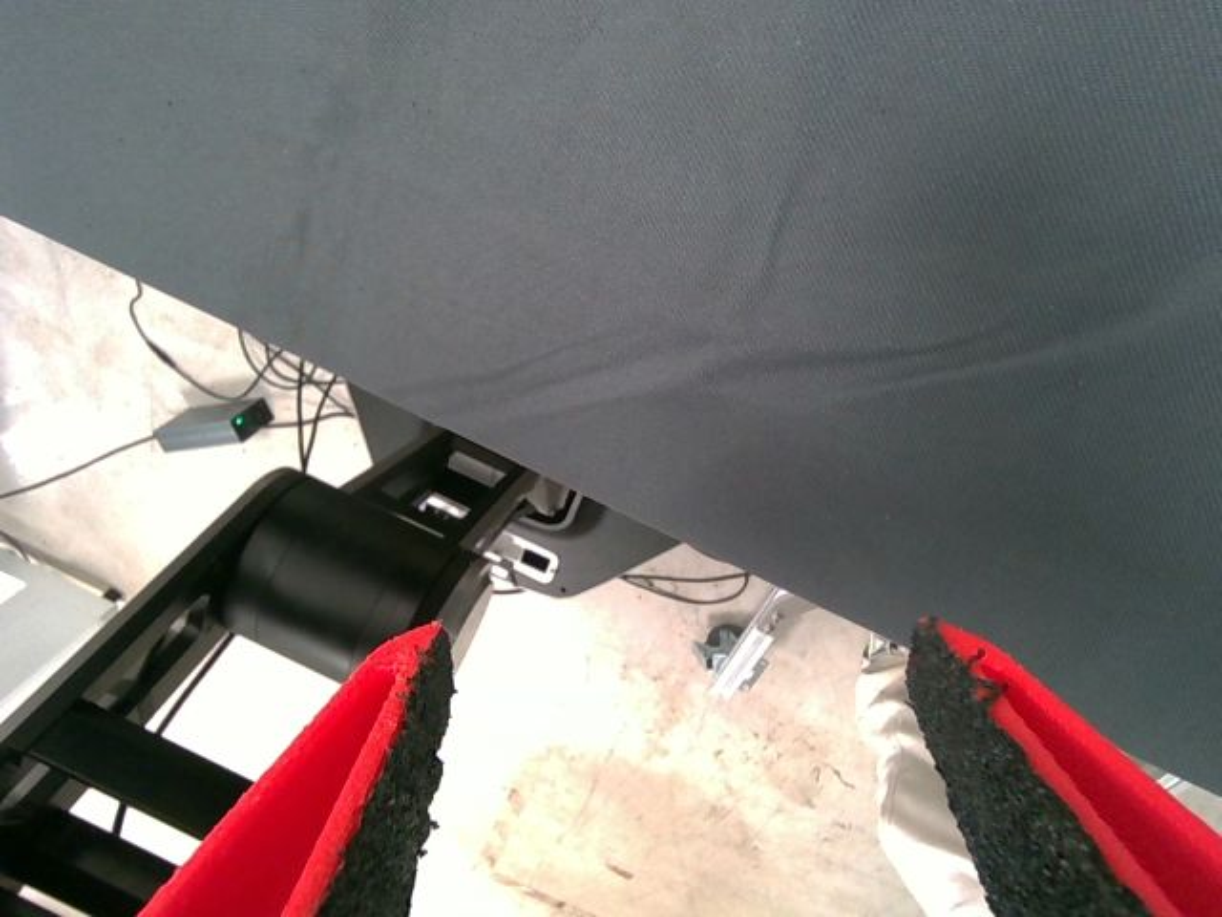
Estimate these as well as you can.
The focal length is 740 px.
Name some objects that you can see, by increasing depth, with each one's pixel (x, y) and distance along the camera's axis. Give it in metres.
1. black metal frame: [83, 728]; 0.400 m
2. silver metal bracket: [736, 658]; 1.365 m
3. black power adapter: [226, 423]; 1.540 m

